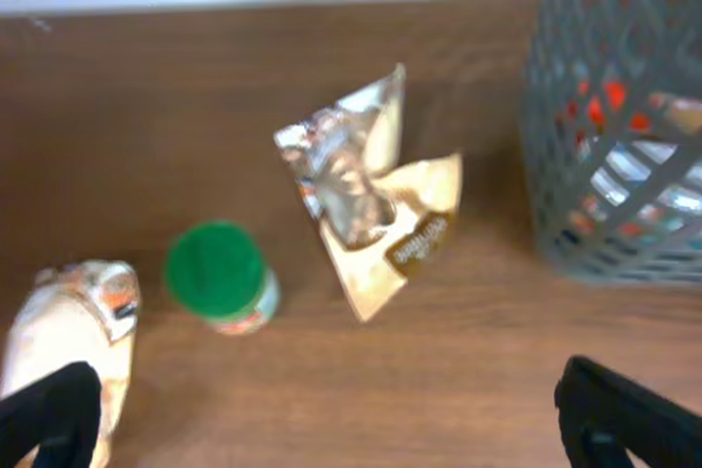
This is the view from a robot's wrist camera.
Which side of the green-lidded jar would you tap to send it toward the middle of the picture, right or left?
1) left
2) right
1

Sorting detections by x descending, would the green-lidded jar come after or before an object sitting exactly at the image centre?
1) after
2) before
1

